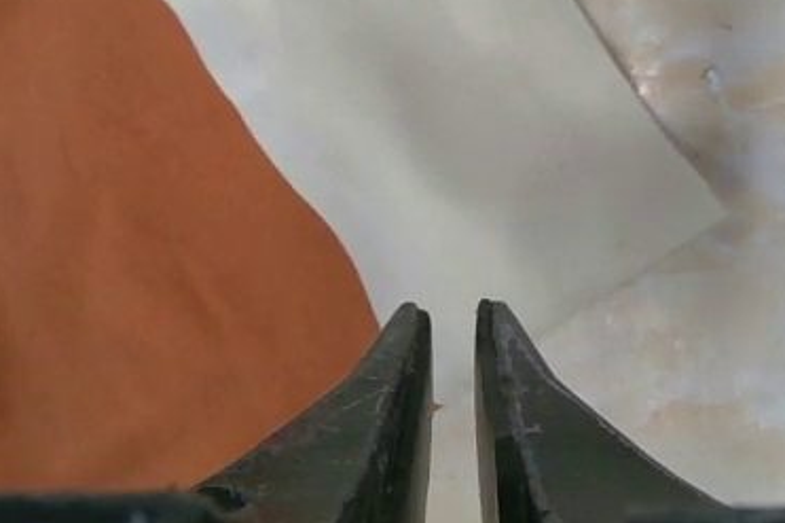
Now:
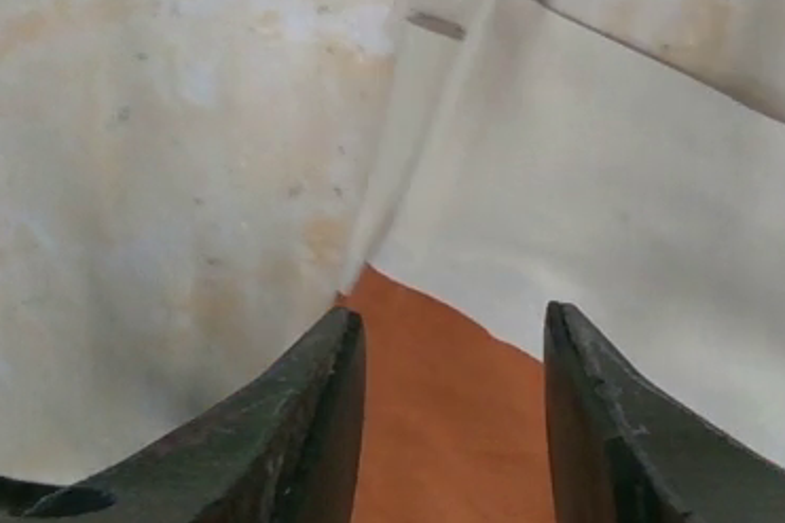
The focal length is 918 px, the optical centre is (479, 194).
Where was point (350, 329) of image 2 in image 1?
on the gripper
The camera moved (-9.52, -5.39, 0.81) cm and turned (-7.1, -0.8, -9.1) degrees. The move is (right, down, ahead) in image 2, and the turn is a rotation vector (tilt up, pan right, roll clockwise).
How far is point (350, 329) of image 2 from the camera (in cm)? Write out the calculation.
Match in image 1: it moves with the camera, so can't triangulate
Depth ~ 12.9 cm
